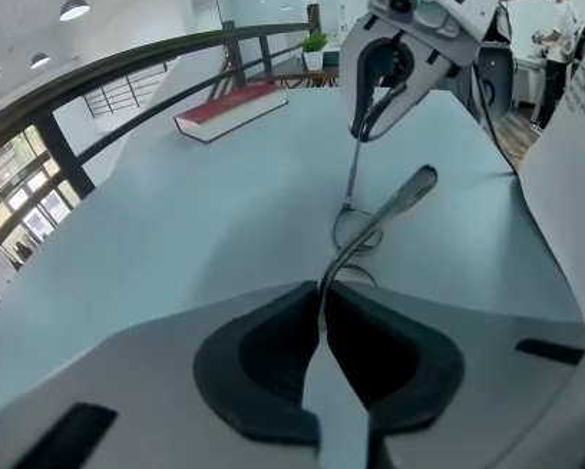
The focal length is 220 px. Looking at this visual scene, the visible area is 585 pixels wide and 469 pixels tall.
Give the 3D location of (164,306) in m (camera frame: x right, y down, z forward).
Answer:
(-0.134, 0.080, 0.219)

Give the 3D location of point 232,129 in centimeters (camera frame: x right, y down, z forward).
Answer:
(-15.3, -25.0, 48.5)

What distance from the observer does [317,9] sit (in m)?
1.874

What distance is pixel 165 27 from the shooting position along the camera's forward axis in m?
2.707

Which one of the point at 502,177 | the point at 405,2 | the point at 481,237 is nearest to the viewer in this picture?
the point at 405,2

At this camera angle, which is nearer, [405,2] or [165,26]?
[405,2]

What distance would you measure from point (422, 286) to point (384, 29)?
23.5cm

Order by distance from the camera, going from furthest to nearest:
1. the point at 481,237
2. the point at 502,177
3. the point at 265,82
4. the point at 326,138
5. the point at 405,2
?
1. the point at 265,82
2. the point at 326,138
3. the point at 502,177
4. the point at 481,237
5. the point at 405,2

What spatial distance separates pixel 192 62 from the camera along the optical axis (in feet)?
7.922

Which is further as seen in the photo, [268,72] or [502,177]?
[268,72]

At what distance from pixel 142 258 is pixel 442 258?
1.152 feet

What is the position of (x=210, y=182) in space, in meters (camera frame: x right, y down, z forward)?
(-0.141, -0.082, 0.352)

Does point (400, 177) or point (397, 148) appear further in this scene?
point (397, 148)

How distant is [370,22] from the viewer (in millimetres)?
123

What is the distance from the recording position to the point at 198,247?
26.5 centimetres

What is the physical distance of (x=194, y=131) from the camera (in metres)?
0.470

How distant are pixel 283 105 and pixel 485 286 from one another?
0.607m

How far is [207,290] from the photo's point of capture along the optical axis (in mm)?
224

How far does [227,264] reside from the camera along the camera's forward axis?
9.49 inches

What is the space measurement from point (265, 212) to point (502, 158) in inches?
15.59

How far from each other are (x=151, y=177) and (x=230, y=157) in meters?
0.179

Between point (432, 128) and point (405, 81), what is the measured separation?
0.951ft

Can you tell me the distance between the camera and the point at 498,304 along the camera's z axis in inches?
5.65
